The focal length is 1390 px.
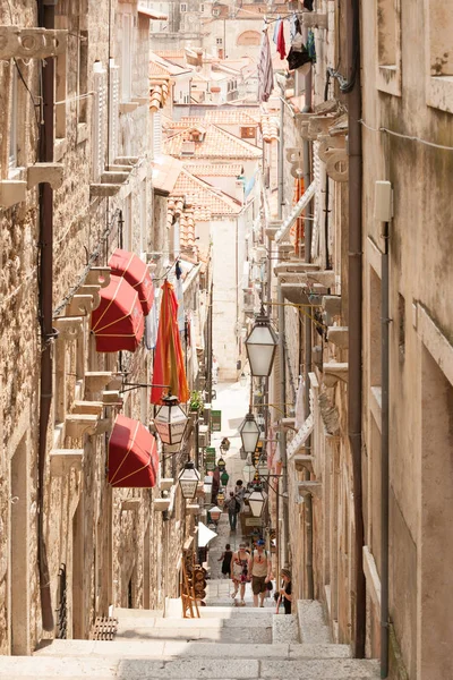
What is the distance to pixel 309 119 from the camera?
46.0 ft

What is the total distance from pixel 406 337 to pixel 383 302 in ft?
2.11

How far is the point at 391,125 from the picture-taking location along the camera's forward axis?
8.35 meters

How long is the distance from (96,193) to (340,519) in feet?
16.4

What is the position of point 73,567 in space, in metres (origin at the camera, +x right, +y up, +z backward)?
(-1.55, -2.30, -14.03)

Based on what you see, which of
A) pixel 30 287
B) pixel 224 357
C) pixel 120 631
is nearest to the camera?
pixel 30 287

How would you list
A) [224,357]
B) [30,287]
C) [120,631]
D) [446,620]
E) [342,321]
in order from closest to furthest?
[446,620], [30,287], [342,321], [120,631], [224,357]

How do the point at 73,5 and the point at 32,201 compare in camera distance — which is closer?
the point at 32,201

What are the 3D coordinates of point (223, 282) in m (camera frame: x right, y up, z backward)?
(-0.13, 2.70, -65.31)

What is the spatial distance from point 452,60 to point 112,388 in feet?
38.1

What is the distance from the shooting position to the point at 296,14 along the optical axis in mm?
17859

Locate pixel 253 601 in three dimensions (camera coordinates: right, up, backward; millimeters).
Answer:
(531, -5208, -27641)

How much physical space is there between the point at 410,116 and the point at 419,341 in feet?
4.09

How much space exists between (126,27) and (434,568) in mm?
17029

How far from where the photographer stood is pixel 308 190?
1781cm

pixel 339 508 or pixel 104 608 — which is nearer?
pixel 339 508

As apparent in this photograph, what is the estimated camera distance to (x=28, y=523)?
34.2 feet

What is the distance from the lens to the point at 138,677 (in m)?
8.60

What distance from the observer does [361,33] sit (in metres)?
10.5

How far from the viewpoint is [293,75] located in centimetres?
2331

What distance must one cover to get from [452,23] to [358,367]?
180 inches

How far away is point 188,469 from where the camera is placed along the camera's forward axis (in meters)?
24.8

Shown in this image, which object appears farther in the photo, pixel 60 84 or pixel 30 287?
pixel 60 84
